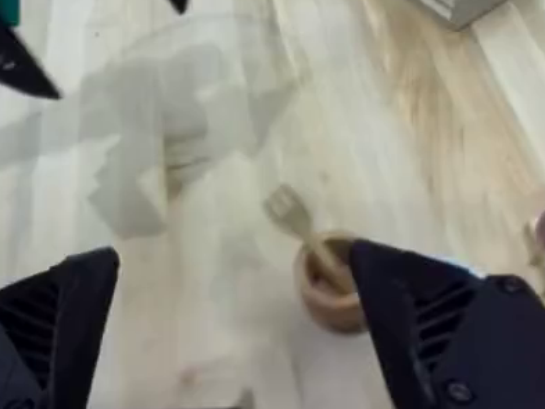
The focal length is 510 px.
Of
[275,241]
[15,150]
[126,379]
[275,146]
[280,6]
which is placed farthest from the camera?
[280,6]

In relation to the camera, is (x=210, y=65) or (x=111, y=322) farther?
(x=210, y=65)

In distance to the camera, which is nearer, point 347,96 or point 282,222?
point 282,222

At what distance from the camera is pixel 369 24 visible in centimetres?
52.9

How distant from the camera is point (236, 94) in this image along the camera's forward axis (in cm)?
51.0

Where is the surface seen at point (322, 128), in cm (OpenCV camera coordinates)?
(4.6, -7.1, 47.8)

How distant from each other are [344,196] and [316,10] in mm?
226

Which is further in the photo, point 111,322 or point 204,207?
point 204,207

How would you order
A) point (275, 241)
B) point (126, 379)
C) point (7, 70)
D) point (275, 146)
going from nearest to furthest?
point (7, 70), point (126, 379), point (275, 241), point (275, 146)

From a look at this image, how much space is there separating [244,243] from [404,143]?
0.17 m

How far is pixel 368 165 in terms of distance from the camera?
1.492ft

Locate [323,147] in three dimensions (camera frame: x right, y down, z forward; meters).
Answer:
(0.046, -0.052, 0.469)

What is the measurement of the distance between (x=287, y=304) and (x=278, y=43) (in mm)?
279

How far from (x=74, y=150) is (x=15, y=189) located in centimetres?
6.9

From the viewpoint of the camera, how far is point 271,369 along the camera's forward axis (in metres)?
0.39

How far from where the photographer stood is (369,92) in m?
0.49

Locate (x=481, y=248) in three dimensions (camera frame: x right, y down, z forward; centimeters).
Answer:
(16.2, 3.5, 40.9)

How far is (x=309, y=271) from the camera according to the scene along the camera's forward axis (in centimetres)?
36.5

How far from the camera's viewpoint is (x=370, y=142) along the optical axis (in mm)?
465

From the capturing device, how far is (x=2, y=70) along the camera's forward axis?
28.1 centimetres

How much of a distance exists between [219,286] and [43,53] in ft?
1.19

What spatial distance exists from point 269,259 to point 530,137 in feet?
0.80

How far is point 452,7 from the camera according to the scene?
0.49 meters
